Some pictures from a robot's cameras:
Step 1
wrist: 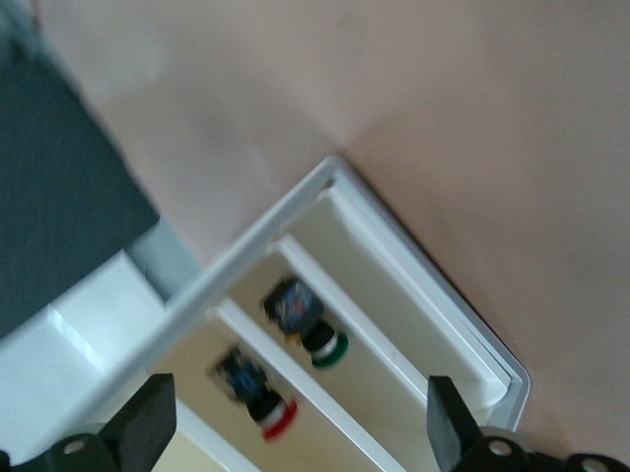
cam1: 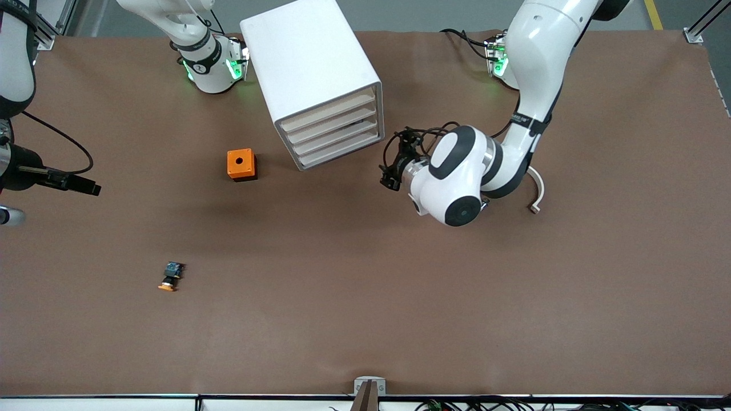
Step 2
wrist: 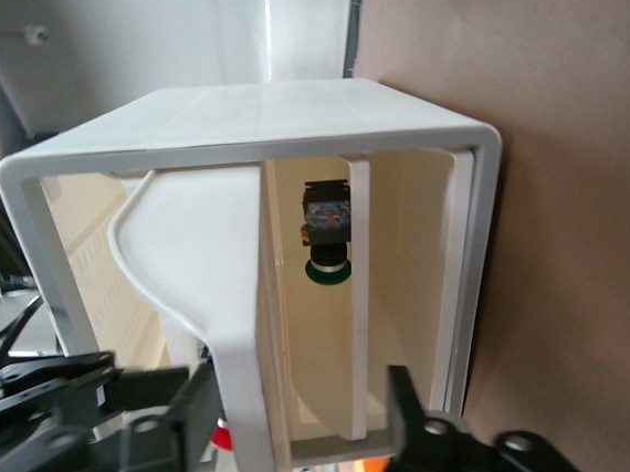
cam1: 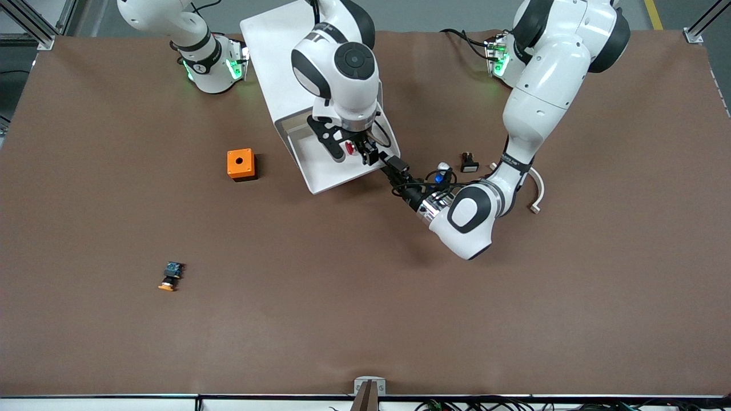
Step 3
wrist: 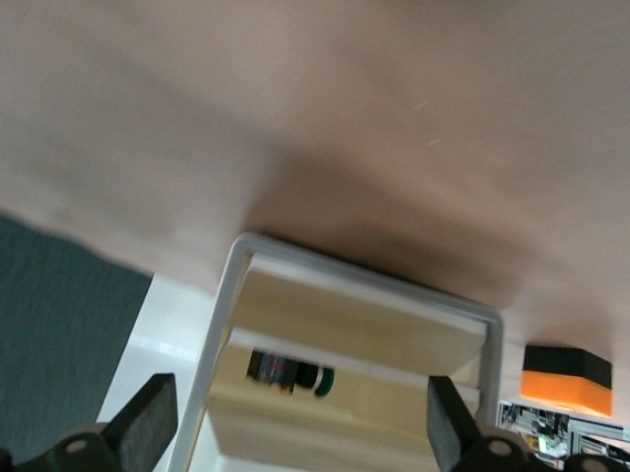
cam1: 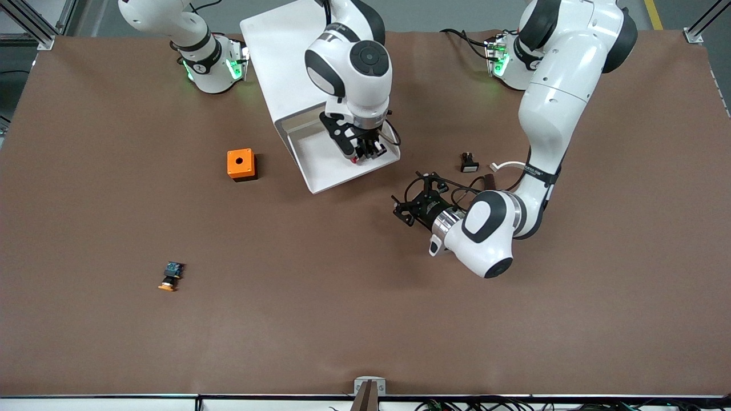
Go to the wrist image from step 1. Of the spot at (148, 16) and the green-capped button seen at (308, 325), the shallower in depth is the green-capped button seen at (308, 325).
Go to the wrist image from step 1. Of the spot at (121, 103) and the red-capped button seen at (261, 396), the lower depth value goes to the red-capped button seen at (261, 396).
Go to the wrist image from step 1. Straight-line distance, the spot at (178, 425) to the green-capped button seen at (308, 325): 12.7 centimetres.
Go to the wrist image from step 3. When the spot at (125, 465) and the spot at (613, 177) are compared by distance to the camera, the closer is the spot at (125, 465).
